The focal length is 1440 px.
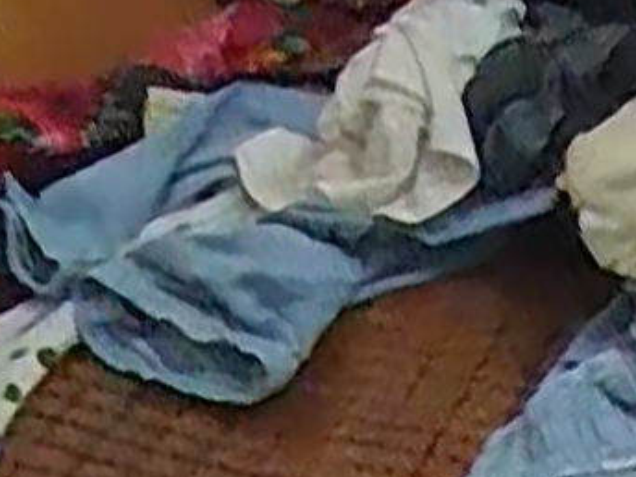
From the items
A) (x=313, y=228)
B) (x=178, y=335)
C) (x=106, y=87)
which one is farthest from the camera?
(x=106, y=87)

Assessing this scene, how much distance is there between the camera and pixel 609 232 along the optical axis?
0.72 meters

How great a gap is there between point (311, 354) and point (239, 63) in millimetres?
453

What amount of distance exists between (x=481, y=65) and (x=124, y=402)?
12.76 inches

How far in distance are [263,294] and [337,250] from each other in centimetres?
6.6

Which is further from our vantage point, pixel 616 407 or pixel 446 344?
pixel 446 344

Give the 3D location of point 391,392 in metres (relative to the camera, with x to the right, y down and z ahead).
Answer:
(0.039, 0.083, 0.765)

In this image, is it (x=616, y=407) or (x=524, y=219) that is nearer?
(x=616, y=407)

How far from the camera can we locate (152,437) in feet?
2.42

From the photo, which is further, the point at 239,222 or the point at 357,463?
the point at 239,222

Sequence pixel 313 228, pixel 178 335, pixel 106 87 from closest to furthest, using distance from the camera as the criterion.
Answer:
1. pixel 178 335
2. pixel 313 228
3. pixel 106 87

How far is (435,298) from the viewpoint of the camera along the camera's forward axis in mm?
832

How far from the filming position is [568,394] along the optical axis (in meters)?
0.67

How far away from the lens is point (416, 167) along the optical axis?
0.85 meters

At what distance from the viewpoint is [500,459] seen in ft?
2.17

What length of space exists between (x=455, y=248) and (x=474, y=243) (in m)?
0.01

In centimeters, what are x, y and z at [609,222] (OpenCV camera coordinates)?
(14.8, -0.8, 72.0)

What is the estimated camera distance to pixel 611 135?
812 millimetres

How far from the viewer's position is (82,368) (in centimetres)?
78.2

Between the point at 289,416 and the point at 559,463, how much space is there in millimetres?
162

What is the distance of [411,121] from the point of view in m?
0.87

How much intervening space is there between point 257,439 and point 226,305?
0.256ft

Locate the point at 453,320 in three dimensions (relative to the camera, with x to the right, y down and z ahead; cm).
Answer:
(7.7, 4.6, 80.7)
